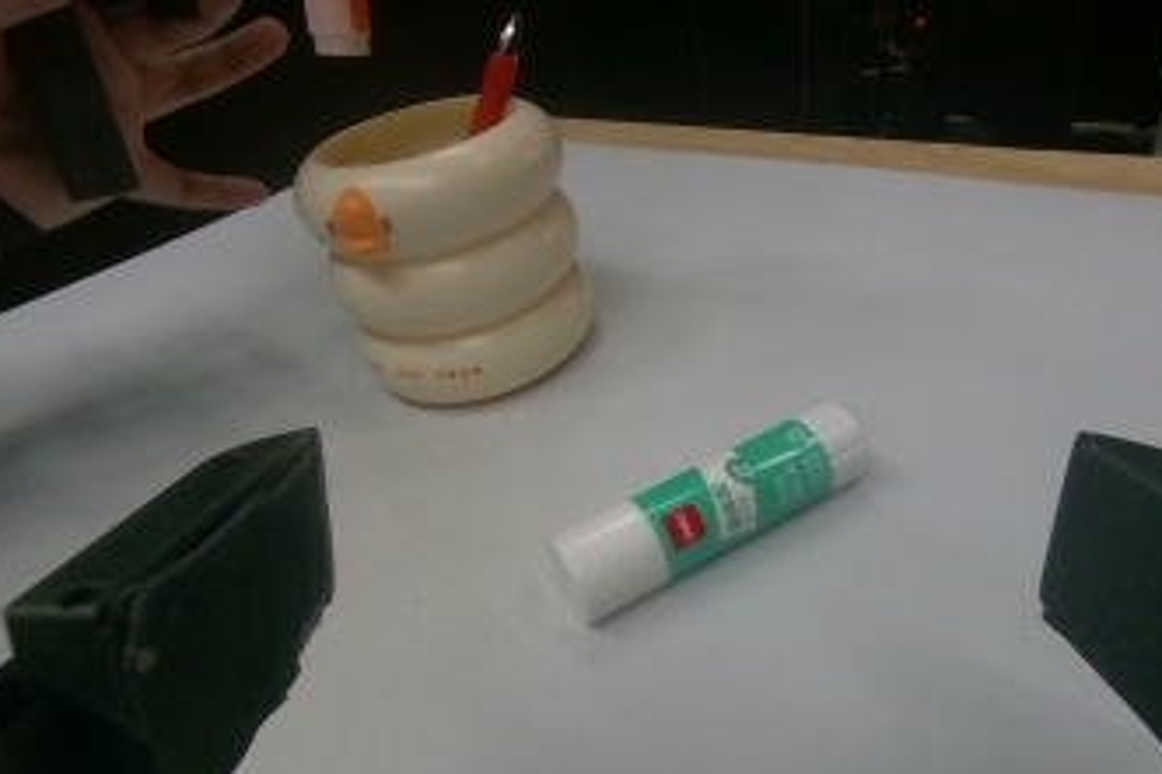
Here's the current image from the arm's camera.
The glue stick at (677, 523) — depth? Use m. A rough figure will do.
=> approximately 0.21m
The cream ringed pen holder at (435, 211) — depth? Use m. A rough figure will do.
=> approximately 0.26m
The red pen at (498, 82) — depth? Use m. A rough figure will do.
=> approximately 0.29m
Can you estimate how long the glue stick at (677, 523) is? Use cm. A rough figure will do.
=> approximately 10cm
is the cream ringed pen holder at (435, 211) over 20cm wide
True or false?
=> false
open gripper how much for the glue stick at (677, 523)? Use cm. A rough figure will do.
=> approximately 2cm
